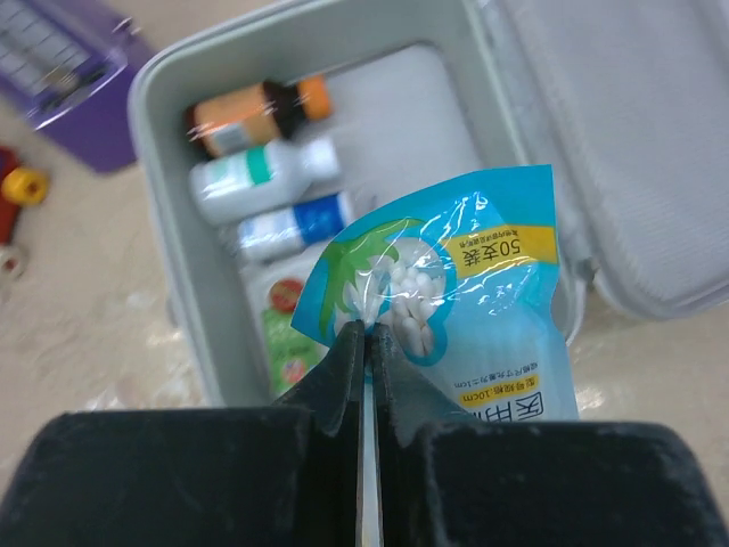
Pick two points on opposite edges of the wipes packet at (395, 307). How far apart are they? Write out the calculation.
Real size ≈ 8.6 cm
Opposite edges: (293, 319), (553, 291)
Size in the image = √((553 − 293)² + (319 − 291)²) = 262 px
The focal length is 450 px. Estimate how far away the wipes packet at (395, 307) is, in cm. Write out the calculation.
Depth = focal length × real size / size in the image = 450 × 8.6 / 262 = 14.8 cm
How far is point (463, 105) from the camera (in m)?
0.330
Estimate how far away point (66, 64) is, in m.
0.282
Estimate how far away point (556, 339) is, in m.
0.138
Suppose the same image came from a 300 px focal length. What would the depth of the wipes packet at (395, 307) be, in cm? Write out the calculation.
Depth = focal length × real size / size in the image = 300 × 8.6 / 262 = 9.8 cm
